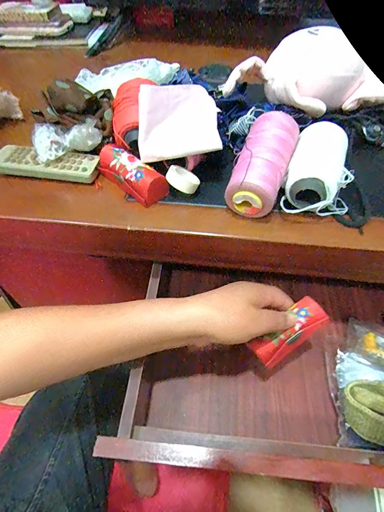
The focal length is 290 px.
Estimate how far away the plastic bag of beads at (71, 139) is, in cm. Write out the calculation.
Edges: (33, 146), (98, 129)
Physical span ≈ 7.8 cm
Apparent span = √((98 - 33)² + (146 - 129)²) = 67 px
Distance = focal length × physical span / apparent span = 290 × 7.8 / 67 = 33.8 cm
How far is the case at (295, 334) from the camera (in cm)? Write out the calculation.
Edges: (257, 358), (319, 305)
Physical span ≈ 9.3 cm
Apparent span = √((319 - 257)² + (358 - 305)²) = 82 px
Distance = focal length × physical span / apparent span = 290 × 9.3 / 82 = 32.9 cm
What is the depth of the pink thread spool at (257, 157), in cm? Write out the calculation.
Edges: (280, 111), (243, 216)
Physical span ≈ 11.4 cm
Apparent span = √((280 - 243)² + (216 - 111)²) = 111 px
Distance = focal length × physical span / apparent span = 290 × 11.4 / 111 = 29.8 cm
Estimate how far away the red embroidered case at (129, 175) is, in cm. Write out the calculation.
Edges: (100, 151), (164, 197)
Physical span ≈ 8.7 cm
Apparent span = √((164 - 100)² + (197 - 151)²) = 79 px
Distance = focal length × physical span / apparent span = 290 × 8.7 / 79 = 31.9 cm
